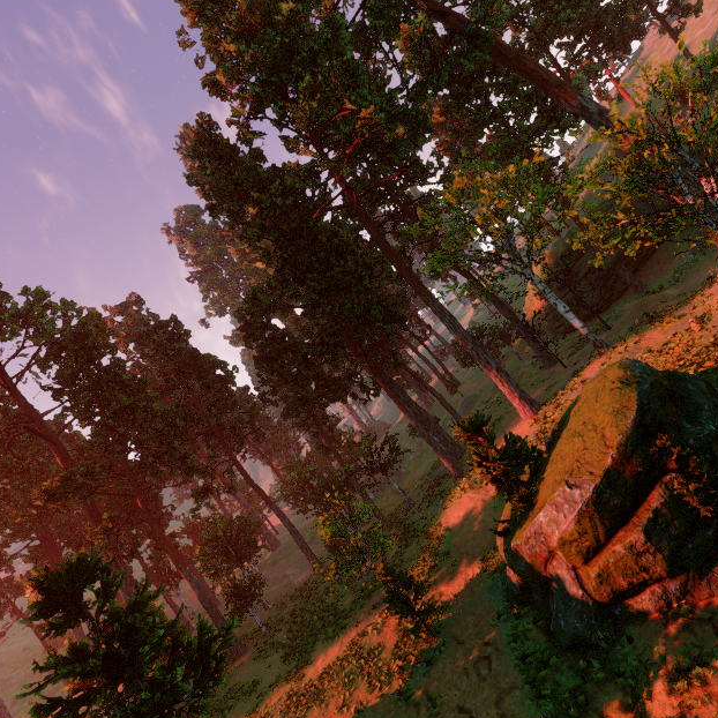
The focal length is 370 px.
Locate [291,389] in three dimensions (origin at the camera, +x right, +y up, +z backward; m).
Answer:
(-6.76, -3.07, -37.12)

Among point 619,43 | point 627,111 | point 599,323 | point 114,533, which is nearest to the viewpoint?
point 114,533

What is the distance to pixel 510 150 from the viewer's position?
31.6 m

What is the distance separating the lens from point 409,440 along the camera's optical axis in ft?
166

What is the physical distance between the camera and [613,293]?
117 ft

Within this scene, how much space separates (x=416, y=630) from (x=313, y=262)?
872 inches

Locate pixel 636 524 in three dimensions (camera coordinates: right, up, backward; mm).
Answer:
(7226, -4308, -9526)

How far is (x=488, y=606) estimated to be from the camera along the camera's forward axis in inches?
567

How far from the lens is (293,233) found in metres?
28.7

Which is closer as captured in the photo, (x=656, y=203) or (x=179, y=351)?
(x=656, y=203)

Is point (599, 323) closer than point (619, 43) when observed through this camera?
Yes

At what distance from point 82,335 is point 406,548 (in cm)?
3249

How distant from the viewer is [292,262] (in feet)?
90.7

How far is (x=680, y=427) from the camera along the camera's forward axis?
32.6ft

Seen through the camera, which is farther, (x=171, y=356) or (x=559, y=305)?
(x=171, y=356)

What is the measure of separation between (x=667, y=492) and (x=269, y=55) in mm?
31584

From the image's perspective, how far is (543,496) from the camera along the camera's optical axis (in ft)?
37.2

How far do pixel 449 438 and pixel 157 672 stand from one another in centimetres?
2322

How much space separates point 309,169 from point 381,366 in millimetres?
17362

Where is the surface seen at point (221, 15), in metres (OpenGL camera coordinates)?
(-10.02, 24.97, -27.03)

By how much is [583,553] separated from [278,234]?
2725cm

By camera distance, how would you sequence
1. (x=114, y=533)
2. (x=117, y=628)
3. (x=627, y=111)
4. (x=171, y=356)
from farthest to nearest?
(x=627, y=111), (x=171, y=356), (x=114, y=533), (x=117, y=628)

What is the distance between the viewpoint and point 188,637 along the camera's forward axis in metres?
14.9
